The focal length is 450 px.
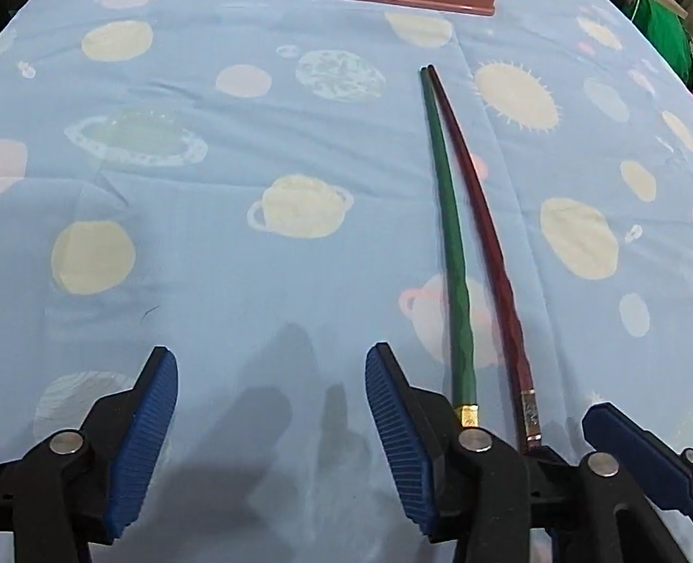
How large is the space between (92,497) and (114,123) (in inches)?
7.28

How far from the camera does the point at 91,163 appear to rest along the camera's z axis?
0.577 feet

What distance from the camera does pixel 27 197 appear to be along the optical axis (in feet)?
0.525

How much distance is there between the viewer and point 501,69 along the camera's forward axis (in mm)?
276

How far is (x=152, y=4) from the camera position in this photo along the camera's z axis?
24.5 centimetres

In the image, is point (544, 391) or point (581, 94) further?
point (581, 94)

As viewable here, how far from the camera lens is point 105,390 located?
135 mm

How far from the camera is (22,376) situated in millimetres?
128

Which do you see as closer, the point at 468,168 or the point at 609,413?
the point at 609,413

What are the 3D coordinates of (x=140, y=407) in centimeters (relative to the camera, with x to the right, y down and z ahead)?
(-4.3, 2.8, 8.7)

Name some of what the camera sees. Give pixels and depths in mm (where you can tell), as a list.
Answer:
- gold band (468, 416)
- dark red chopstick (485, 244): 199 mm
- desk (193, 229): 172 mm

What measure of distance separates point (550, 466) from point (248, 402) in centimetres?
9.9

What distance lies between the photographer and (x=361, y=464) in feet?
0.474

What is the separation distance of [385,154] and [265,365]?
0.119 m

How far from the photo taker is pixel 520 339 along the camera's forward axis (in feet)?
0.583

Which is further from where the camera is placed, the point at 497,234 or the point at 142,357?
the point at 497,234

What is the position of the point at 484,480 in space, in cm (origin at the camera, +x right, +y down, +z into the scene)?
(2.6, 3.6, 7.3)
